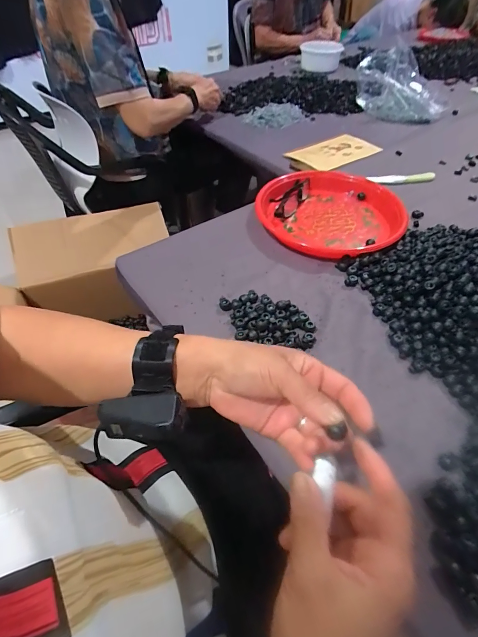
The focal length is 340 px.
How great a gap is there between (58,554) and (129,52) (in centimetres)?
90.0

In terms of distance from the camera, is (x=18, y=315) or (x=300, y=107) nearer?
(x=18, y=315)

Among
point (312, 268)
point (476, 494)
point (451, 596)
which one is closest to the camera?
point (451, 596)

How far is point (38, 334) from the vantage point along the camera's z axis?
29.5 cm

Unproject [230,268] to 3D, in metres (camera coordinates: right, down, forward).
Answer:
(-0.014, -0.076, 0.521)

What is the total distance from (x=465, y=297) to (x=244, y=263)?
300mm

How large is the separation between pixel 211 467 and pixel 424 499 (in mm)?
245

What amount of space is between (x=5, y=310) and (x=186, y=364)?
0.565 feet

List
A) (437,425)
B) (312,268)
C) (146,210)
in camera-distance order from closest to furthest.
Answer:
1. (437,425)
2. (312,268)
3. (146,210)

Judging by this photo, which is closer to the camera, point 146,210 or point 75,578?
point 75,578

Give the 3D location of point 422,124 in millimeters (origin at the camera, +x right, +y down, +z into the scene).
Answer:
(542, -572, 1001)

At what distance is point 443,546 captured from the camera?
0.940ft

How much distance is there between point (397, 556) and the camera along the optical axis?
0.628 ft

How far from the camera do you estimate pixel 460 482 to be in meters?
0.311

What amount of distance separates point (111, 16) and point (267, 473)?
36.41 inches

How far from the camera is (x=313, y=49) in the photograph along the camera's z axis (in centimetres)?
141.8

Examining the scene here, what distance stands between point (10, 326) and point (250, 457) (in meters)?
0.319

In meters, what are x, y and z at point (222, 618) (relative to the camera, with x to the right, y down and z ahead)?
(-0.015, 0.273, 0.309)

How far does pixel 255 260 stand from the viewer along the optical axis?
535 millimetres

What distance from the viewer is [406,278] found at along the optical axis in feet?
1.547

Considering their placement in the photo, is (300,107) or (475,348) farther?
(300,107)

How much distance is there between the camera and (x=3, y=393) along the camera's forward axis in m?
0.299

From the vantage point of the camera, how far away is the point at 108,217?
946 millimetres
